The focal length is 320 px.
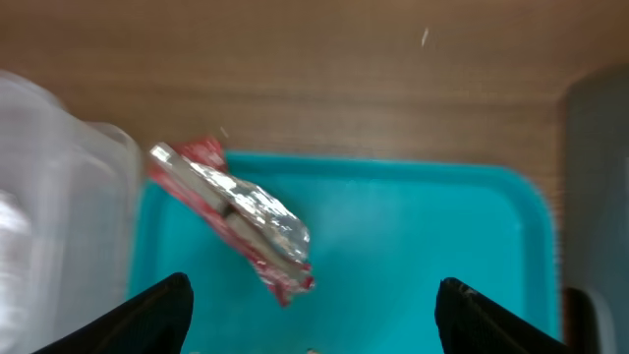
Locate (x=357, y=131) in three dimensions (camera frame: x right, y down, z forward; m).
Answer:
(0.033, -0.037, 0.256)

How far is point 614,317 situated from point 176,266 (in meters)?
0.30

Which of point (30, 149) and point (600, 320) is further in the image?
point (30, 149)

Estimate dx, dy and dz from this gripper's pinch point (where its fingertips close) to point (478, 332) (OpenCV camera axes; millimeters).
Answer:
(38, 2, -23)

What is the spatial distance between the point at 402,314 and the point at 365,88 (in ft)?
0.58

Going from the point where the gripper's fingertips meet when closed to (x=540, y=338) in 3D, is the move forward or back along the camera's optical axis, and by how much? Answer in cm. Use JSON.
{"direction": "back", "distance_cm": 3.5}

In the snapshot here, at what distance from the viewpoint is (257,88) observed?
0.26m

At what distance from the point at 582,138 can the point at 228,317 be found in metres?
0.30

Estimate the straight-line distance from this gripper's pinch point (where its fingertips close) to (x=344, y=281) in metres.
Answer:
0.15

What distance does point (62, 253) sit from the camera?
9.05 inches

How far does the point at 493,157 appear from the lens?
25.9cm

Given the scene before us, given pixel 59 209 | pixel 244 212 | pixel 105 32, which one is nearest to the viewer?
pixel 244 212

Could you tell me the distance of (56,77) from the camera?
25.2 centimetres

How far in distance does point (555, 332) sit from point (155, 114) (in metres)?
0.34

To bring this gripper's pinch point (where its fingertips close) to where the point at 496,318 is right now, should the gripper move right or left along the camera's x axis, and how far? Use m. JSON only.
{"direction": "right", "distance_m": 0.040}

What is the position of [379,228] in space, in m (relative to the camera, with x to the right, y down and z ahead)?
(0.049, 0.039, 0.244)

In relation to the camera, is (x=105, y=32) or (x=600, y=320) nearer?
(x=600, y=320)

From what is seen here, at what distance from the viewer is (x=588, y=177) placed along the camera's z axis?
237mm

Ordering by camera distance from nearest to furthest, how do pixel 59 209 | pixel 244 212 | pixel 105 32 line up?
pixel 244 212, pixel 59 209, pixel 105 32

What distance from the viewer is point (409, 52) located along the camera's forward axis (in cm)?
26.6

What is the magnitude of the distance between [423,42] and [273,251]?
0.21 m

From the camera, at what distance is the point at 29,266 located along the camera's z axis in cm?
22.8

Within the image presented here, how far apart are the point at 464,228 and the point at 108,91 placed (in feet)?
0.99

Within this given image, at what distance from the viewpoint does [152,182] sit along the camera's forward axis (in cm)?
22.5

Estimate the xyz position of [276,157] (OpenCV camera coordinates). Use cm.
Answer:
(-2.9, -1.5, 23.6)

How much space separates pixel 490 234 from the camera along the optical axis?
0.25 metres
